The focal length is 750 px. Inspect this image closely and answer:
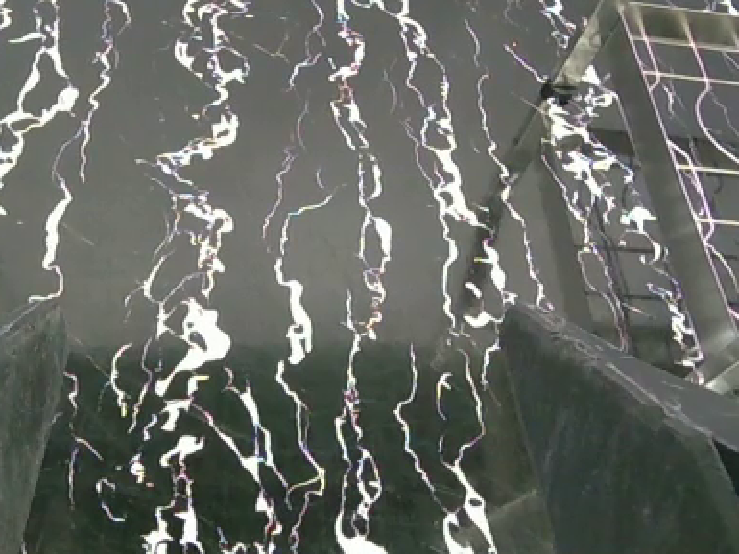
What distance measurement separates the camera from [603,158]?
0.544 m

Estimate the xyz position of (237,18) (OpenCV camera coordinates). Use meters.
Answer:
(-0.099, -0.193, 0.541)

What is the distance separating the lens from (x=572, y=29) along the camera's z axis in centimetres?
61.3

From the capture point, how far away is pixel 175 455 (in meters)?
0.374

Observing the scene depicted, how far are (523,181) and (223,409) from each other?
257 mm

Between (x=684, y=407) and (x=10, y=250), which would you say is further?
(x=10, y=250)

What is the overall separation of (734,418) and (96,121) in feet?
1.467

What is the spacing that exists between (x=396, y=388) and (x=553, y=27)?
1.153ft

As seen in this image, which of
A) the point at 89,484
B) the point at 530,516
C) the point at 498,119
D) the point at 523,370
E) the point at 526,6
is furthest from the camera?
the point at 526,6

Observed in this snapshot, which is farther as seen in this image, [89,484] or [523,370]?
[89,484]

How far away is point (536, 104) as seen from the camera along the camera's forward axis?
1.831 ft

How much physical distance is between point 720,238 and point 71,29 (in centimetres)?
47.2

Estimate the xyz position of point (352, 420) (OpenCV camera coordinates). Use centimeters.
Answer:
(-1.0, 7.6, 40.5)

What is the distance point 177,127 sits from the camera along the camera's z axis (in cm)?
47.7

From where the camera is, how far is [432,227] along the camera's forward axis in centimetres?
48.1

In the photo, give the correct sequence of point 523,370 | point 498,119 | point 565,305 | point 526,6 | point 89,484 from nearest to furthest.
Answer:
1. point 523,370
2. point 89,484
3. point 565,305
4. point 498,119
5. point 526,6

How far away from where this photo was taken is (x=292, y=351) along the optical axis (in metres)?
0.417

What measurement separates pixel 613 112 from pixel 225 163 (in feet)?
0.974

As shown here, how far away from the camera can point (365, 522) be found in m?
0.379

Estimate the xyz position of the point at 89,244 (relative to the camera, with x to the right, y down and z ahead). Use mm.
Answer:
(-163, -19, 422)

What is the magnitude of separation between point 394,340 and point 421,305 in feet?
0.096

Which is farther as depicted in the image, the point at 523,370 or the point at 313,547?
the point at 313,547

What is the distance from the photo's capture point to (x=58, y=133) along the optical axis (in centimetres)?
45.6
